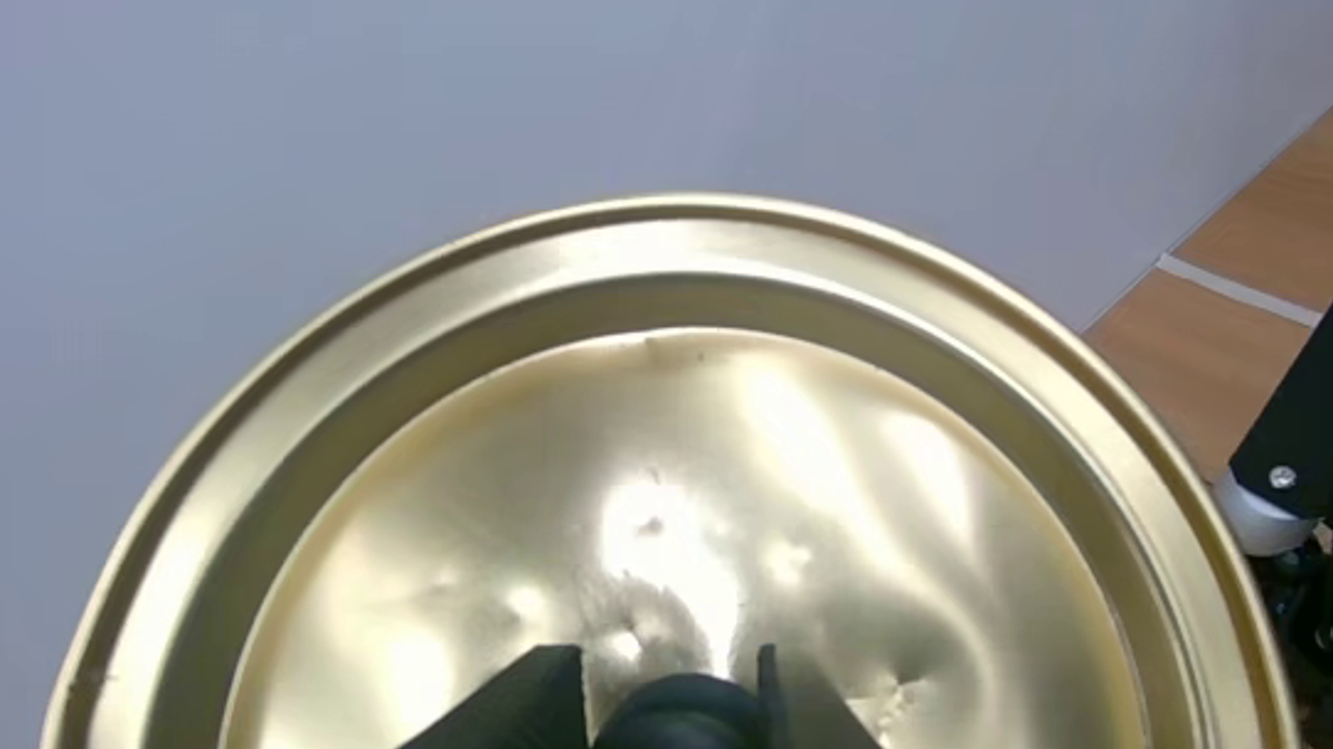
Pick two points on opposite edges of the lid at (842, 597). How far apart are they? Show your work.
Physical size ≈ 15.9 cm
Opposite edges: (132, 523), (1269, 643)
Apparent size = √((1269 − 132)² + (643 − 523)²) = 1143 px
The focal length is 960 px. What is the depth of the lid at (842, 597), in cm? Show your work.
Depth = focal length × physical size ÷ apparent size = 960 × 15.9 ÷ 1143 = 13.4 cm
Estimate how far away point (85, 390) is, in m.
0.297
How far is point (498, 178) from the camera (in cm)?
34.3
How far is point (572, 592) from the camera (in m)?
0.142
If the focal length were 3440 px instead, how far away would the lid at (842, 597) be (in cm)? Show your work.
Depth = focal length × physical size ÷ apparent size = 3440 × 15.9 ÷ 1143 = 47.9 cm
